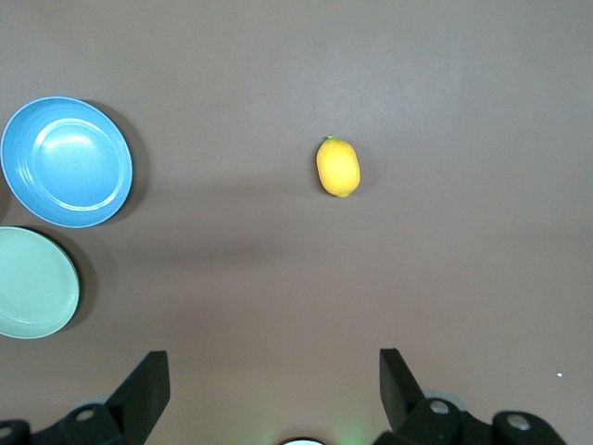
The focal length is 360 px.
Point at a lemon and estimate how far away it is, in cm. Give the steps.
Position in the image: (338, 169)
Opposite edges: (332, 135), (344, 197)
Size in the image = sqrt((344 - 332)^2 + (197 - 135)^2) = 63 px
Physical size: about 9.3 cm
Distance from the camera = focal length * physical size / size in the image = 360 * 9.3 / 63 = 53.1 cm
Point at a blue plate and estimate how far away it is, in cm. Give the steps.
Position in the image: (67, 159)
Opposite edges: (17, 112), (116, 212)
Size in the image = sqrt((116 - 17)^2 + (212 - 112)^2) = 141 px
Physical size: about 20.3 cm
Distance from the camera = focal length * physical size / size in the image = 360 * 20.3 / 141 = 51.8 cm
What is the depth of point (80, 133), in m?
0.55
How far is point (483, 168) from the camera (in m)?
0.56
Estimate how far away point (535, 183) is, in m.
0.57
